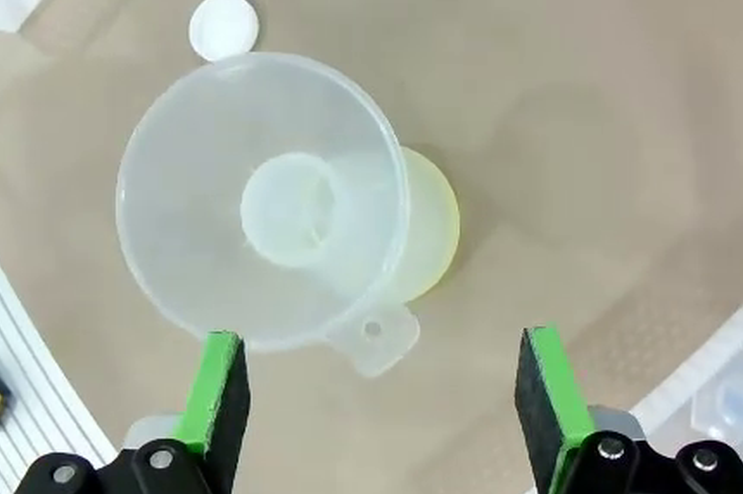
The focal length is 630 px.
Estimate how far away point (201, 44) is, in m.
0.46
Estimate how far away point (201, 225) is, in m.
0.24
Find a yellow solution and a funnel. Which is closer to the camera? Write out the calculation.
Yellow solution: pixel (434, 228), depth ≈ 37.4 cm
Funnel: pixel (268, 209), depth ≈ 25.9 cm
Compare the depths: 25.9 < 37.4
Answer: funnel
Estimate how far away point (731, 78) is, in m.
0.36
